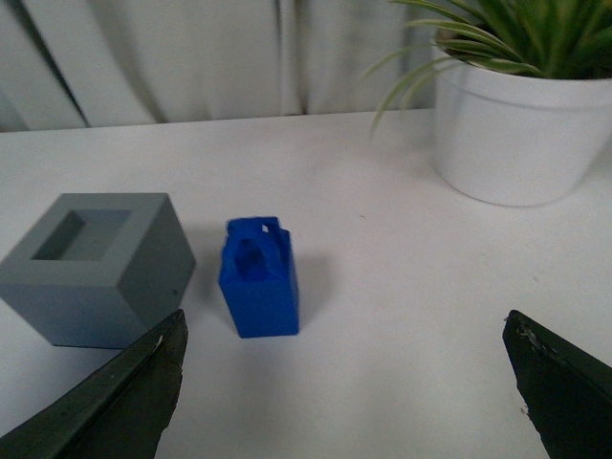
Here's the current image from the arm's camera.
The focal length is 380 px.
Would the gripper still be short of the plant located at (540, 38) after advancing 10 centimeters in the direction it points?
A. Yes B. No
A
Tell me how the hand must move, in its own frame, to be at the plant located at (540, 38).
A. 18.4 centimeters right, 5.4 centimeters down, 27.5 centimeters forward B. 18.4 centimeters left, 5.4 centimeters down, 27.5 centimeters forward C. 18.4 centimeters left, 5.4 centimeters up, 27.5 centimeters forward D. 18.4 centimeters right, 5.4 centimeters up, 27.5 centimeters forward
D
